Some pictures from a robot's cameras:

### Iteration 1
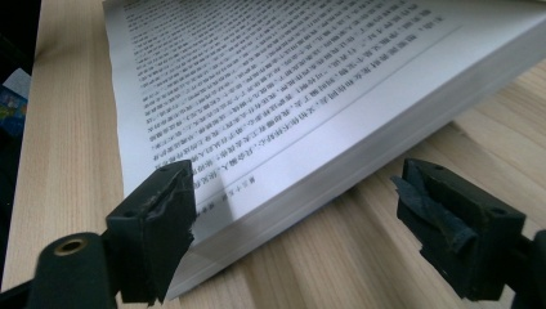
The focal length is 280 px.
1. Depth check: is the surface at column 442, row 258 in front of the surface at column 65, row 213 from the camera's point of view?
Yes.
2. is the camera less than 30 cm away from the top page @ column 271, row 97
Yes.
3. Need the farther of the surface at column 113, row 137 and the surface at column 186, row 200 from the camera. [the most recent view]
It's the surface at column 113, row 137.
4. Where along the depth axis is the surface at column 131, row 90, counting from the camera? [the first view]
Approximately 17.9 cm.

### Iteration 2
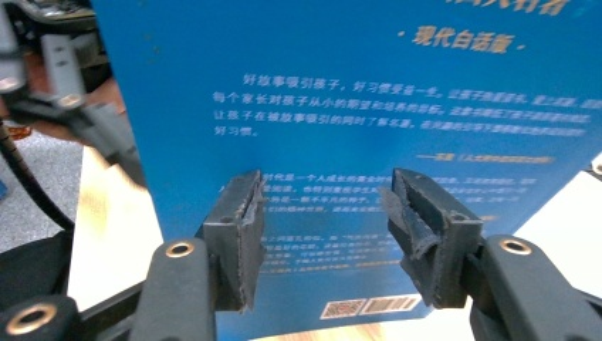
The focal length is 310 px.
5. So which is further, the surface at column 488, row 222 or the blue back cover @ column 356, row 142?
I'd go with the surface at column 488, row 222.
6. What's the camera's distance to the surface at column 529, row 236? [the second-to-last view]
It's about 10.2 cm away.
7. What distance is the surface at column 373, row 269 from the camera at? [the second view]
17.1 cm, roughly.
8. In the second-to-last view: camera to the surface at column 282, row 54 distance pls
That's 15.0 cm.
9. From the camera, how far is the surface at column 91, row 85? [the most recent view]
Approximately 17.3 cm.
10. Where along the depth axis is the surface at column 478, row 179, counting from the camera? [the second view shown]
12.4 cm, roughly.
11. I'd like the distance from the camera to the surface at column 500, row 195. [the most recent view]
Roughly 13.6 cm from the viewpoint.
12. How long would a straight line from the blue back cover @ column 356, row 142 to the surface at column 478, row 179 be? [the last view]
roughly 5.6 cm
